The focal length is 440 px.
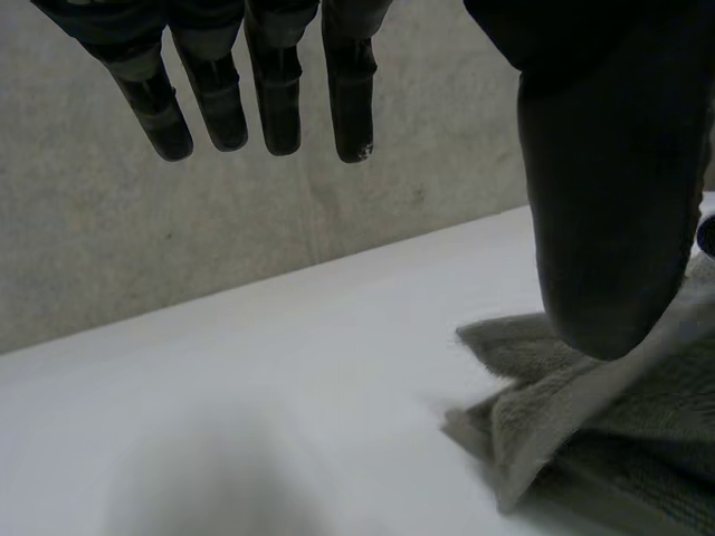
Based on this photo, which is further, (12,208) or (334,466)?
(12,208)

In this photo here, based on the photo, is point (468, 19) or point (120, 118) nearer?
point (120, 118)

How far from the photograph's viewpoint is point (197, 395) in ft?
1.183

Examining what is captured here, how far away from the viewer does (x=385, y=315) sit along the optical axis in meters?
0.456

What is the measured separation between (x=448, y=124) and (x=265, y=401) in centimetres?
62.8

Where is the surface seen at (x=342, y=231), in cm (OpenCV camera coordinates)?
(-2.7, -6.7, 73.7)

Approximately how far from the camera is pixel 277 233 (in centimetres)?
68.8

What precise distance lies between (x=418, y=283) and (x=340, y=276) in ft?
0.448

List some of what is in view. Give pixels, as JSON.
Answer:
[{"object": "towel", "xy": [582, 414]}]

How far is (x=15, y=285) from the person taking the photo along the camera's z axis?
0.549 metres

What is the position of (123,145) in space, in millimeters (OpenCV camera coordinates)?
(-310, -166, 573)

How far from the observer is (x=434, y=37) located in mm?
743

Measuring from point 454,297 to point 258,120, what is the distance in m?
0.391

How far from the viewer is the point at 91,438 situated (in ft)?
1.071

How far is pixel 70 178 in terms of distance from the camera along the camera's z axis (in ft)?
1.818

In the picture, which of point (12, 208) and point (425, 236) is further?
point (425, 236)

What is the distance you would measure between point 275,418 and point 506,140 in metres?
0.743

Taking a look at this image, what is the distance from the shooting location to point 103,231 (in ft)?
1.906
